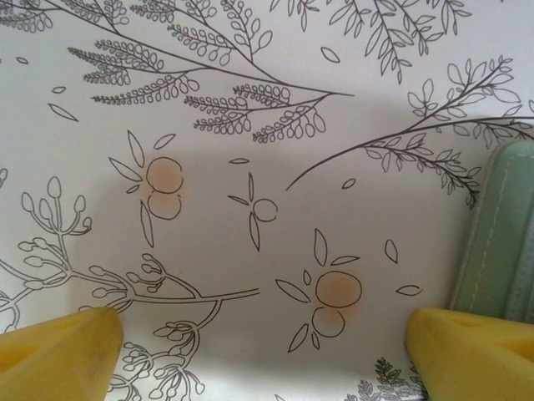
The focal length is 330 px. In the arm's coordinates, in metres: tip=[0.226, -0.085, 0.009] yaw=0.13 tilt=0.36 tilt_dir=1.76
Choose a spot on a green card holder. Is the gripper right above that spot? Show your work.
Green card holder: at (496, 279)
Going straight down, the gripper lands at: (276, 320)
Gap right in the image ≈ 0.056 m
Gap up in the image ≈ 0.015 m
Image right, in the arm's axes = (cos(yaw), sin(yaw)) = (cos(0.13), sin(0.13)) = (0.992, 0.130)
Image up, in the arm's axes = (-sin(yaw), cos(yaw)) = (-0.130, 0.992)
Move = gap right × image right + gap up × image up = 0.056 × (0.992, 0.130) + 0.015 × (-0.130, 0.992) = (0.054, 0.022) m
Goal = tip + move = (0.226, -0.085) + (0.054, 0.022) = (0.280, -0.063) m
Length of the move = √(0.054² + 0.022²) = 0.058 m
Lined up (within 0.02 m)? 0.058 ≥ 0.02, so no
